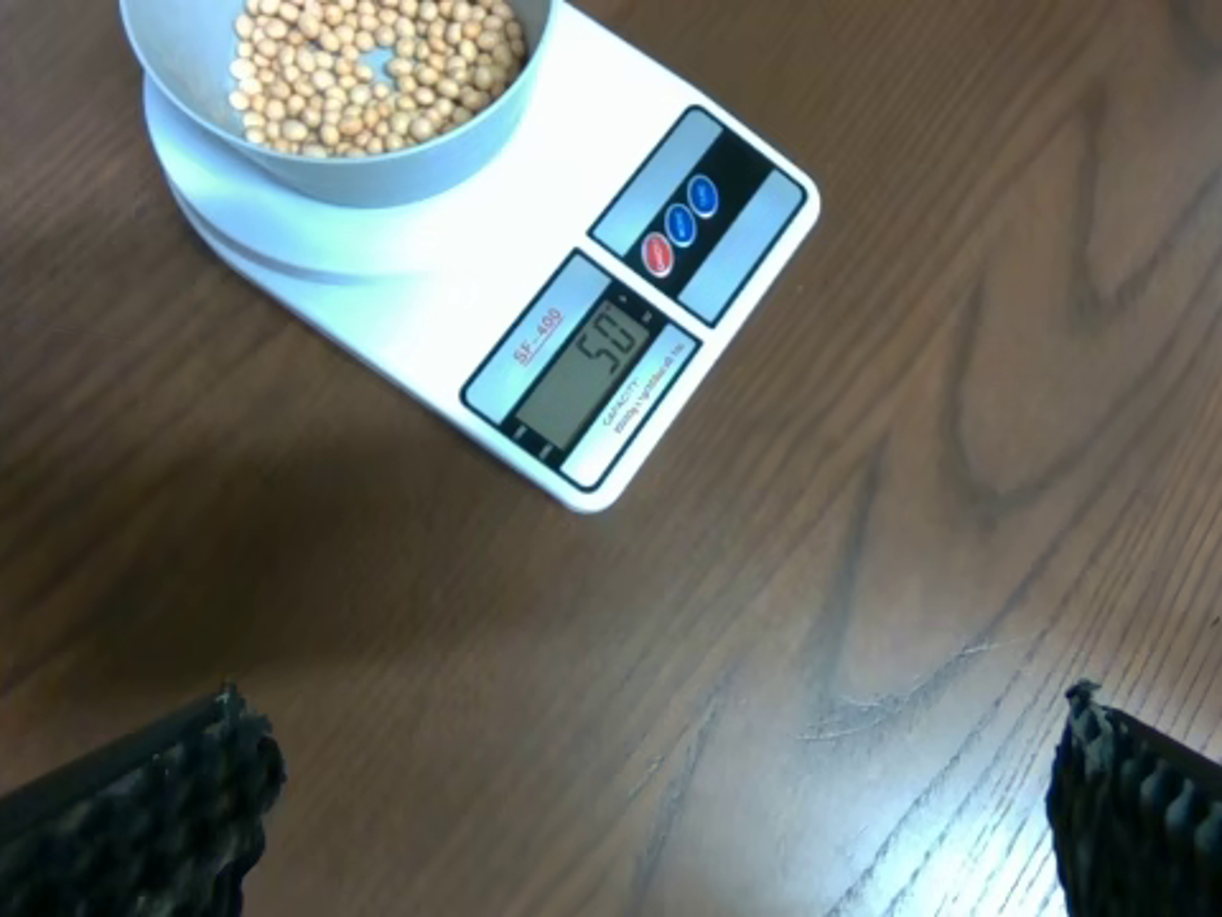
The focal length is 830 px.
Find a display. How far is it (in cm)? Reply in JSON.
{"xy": [604, 347], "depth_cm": 28.2}
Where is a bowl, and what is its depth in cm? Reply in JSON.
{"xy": [344, 182], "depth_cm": 23.1}
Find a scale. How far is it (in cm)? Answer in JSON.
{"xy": [543, 294], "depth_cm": 28.0}
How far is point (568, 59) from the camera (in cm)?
29.7
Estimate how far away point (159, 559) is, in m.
0.268
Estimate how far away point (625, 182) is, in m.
0.293
